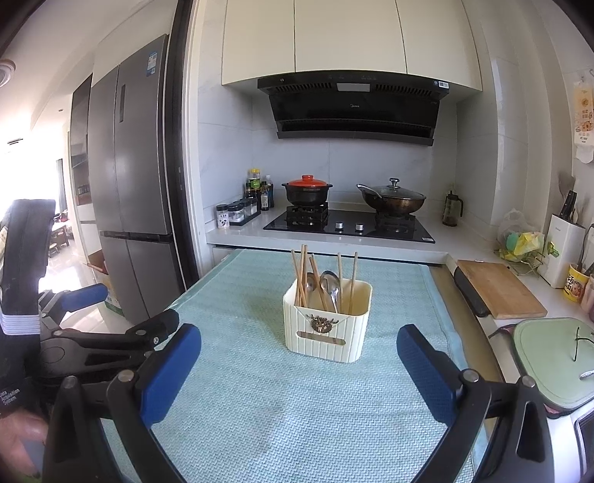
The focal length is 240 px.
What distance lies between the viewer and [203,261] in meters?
1.027

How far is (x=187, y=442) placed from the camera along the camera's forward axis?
24.2cm

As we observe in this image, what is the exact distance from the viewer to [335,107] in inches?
42.22

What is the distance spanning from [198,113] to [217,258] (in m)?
0.670

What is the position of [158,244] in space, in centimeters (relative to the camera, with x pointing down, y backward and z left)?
(0.9, -105.8, 69.8)

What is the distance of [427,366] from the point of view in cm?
8.2

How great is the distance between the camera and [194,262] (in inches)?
39.88

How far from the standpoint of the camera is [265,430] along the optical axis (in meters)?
0.281

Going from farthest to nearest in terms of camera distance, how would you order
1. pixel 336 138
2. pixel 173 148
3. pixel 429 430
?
1. pixel 336 138
2. pixel 173 148
3. pixel 429 430

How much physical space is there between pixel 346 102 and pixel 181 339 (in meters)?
1.239

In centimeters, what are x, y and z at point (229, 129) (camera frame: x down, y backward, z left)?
(-59.2, -112.4, 35.2)

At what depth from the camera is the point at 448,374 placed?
0.230 ft

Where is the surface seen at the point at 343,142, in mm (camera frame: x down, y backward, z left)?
(-574, -1277, -270)

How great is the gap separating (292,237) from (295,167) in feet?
2.021

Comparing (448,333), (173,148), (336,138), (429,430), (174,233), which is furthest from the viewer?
(336,138)

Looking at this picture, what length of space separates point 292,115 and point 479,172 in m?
0.993

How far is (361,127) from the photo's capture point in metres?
1.139

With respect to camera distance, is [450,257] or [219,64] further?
[219,64]

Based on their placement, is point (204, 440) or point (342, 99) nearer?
point (204, 440)

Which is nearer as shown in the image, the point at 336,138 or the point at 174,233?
the point at 174,233

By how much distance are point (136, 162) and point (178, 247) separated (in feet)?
1.624

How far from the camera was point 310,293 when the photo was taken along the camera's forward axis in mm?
510

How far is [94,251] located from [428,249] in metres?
2.629
